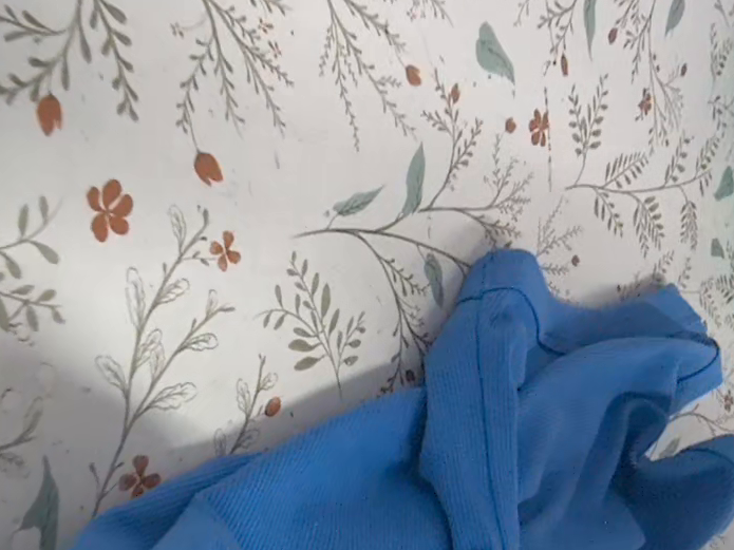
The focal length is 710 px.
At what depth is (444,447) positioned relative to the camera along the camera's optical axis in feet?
0.916

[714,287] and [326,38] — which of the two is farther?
[714,287]

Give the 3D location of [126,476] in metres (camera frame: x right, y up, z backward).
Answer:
(-0.075, -0.059, -0.207)

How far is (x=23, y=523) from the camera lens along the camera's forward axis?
0.594 feet

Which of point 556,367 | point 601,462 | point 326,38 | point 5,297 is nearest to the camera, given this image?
point 5,297

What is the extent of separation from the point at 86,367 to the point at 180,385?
0.114 ft

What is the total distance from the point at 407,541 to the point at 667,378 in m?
0.220

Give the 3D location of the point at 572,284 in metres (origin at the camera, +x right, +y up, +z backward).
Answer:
(0.097, -0.006, -0.405)

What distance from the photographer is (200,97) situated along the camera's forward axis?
22.7 centimetres

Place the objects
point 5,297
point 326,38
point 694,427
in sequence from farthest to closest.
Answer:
1. point 694,427
2. point 326,38
3. point 5,297

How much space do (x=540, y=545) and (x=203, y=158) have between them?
0.211m

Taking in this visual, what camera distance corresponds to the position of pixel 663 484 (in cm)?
40.5

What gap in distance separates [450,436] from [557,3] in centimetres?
21.6

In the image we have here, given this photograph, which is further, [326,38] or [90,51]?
[326,38]

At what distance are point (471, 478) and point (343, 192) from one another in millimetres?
109

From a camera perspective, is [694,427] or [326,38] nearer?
[326,38]

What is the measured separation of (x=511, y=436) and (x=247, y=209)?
0.127 metres

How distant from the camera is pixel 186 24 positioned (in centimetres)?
22.4

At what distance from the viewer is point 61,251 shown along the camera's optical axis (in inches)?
7.49

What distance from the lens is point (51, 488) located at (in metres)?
0.188

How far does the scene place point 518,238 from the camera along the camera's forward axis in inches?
14.47

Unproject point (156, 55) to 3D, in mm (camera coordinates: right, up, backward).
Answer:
(-66, 64, -215)

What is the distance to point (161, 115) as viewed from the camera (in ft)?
0.709
